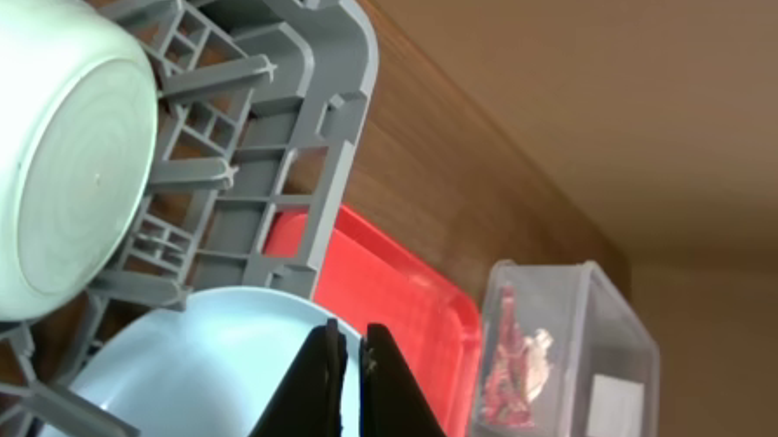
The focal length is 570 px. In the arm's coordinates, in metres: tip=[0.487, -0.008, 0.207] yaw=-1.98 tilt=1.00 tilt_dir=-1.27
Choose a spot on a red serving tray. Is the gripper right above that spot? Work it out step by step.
Red serving tray: at (378, 284)
Going straight down, the gripper lands at: (51, 291)
Error right in the picture ≈ 0.288 m
Error up in the picture ≈ -0.026 m
Picture right, in the arm's axes = (cos(yaw), sin(yaw)) = (cos(-1.98), sin(-1.98)) = (-0.398, -0.917)
Picture up, in the arm's axes = (-sin(yaw), cos(yaw)) = (0.917, -0.398)
Move = error right * picture right + error up * picture up = 0.288 * (-0.398, -0.917) + (-0.026) * (0.917, -0.398) = (-0.138, -0.254) m
Goal = tip + move = (0.487, -0.008) + (-0.138, -0.254) = (0.349, -0.262) m
Distance to move = sqrt((-0.138)^2 + (-0.254)^2) = 0.289 m
Lined up (within 0.02 m)? 0.289 >= 0.02, so no
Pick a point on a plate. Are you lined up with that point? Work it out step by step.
Plate: at (185, 376)
Going straight down, the gripper lands at: (51, 291)
Error right in the picture ≈ 0.072 m
Error up in the picture ≈ -0.045 m
Picture right, in the arm's axes = (cos(yaw), sin(yaw)) = (cos(-1.98), sin(-1.98)) = (-0.398, -0.917)
Picture up, in the arm's axes = (-sin(yaw), cos(yaw)) = (0.917, -0.398)
Move = error right * picture right + error up * picture up = 0.072 * (-0.398, -0.917) + (-0.045) * (0.917, -0.398) = (-0.070, -0.048) m
Goal = tip + move = (0.487, -0.008) + (-0.070, -0.048) = (0.417, -0.056) m
Distance to move = sqrt((-0.070)^2 + (-0.048)^2) = 0.085 m
Lined up (within 0.02 m)? 0.085 >= 0.02, so no
